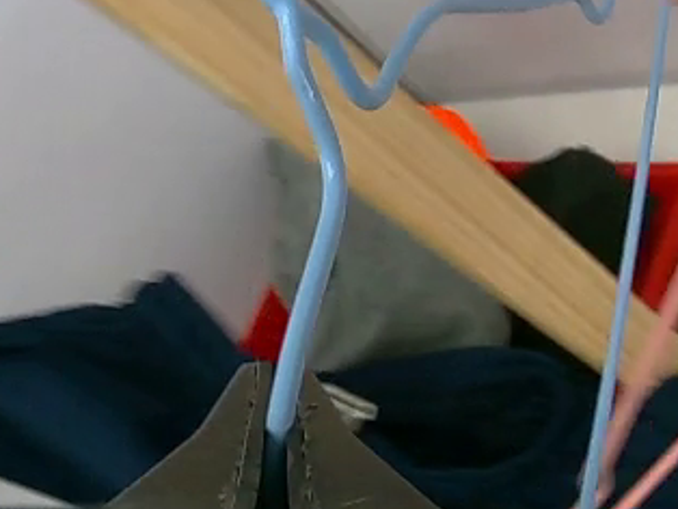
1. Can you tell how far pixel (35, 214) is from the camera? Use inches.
Approximately 28.7 in.
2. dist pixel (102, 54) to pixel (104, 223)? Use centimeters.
Approximately 15.5 cm.
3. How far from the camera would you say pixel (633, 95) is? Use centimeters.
Approximately 82.9 cm.
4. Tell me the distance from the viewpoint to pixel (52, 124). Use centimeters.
Approximately 73.2 cm.
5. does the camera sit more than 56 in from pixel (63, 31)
Nope.
